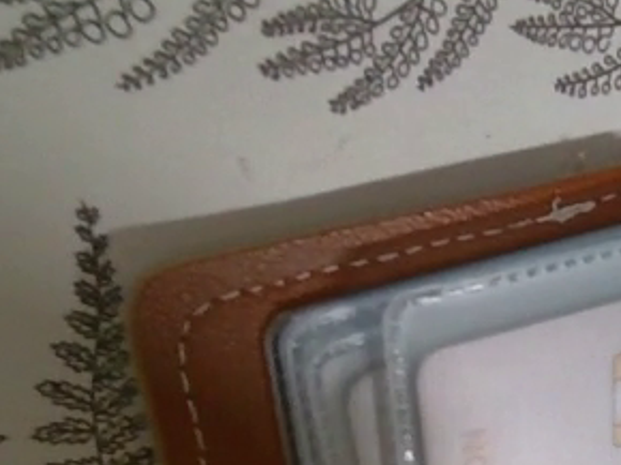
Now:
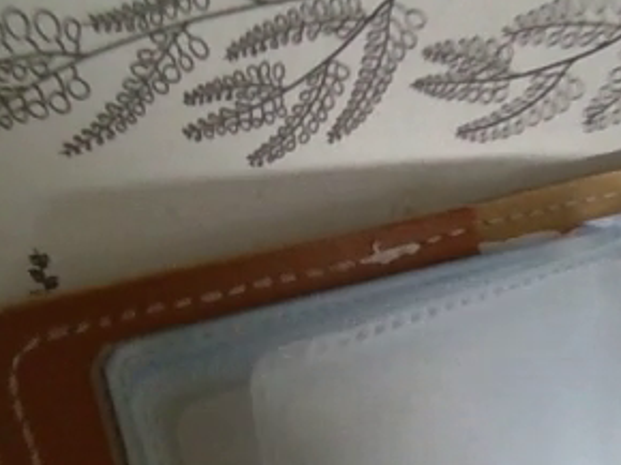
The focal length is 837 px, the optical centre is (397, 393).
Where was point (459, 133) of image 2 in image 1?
[558, 86]
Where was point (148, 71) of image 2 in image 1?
out of view
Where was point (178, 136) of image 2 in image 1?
[254, 72]
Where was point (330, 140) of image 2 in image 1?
[421, 86]
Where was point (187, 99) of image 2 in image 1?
[265, 29]
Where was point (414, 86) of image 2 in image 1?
[514, 28]
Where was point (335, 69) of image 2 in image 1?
[430, 3]
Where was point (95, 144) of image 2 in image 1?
[158, 78]
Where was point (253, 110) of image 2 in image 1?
[339, 46]
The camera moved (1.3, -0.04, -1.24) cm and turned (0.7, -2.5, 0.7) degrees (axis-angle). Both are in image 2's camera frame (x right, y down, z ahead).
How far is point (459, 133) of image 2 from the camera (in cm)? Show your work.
Match in image 1: (558, 86)
Lens distortion: small
Corrected for the turn = (558, 86) rotated by (-0.7, 2.5, -0.7) degrees = (592, 93)
Parallax in x = 592 - 459 = 133 px
Pixels from centre = 592 - 397 = 195 px
Depth = (focal length · move right - pixels from centre · move ahead) / parallax = (837 · 1.3 - 195 · (-1.24)) / 133 = (1088.1 - (-241.8)) / 133 = 1329.9 / 133 = 10.0 cm
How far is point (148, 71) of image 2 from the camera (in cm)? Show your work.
Match in image 1: out of view, so can't triangulate
Depth ≈ 8.4 cm
